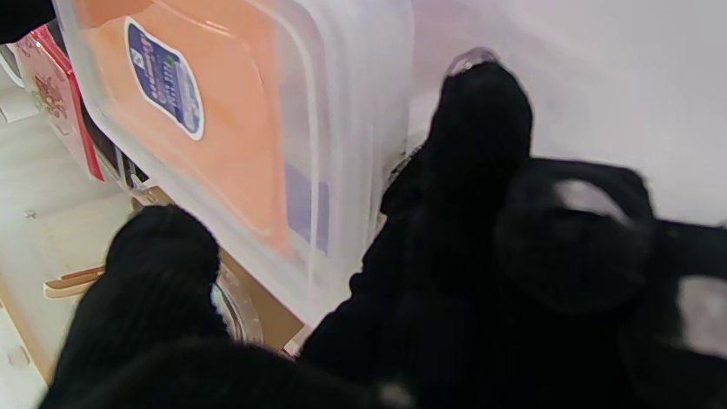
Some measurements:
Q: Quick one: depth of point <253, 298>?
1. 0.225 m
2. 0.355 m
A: 2.
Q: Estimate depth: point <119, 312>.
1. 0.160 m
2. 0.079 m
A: 2.
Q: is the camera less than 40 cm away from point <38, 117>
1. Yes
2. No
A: 2.
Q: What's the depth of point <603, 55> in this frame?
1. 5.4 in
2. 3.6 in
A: 1.
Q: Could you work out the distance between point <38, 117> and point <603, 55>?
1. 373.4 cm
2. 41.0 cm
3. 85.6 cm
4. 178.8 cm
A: 3.
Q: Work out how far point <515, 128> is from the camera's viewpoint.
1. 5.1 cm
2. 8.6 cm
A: 2.
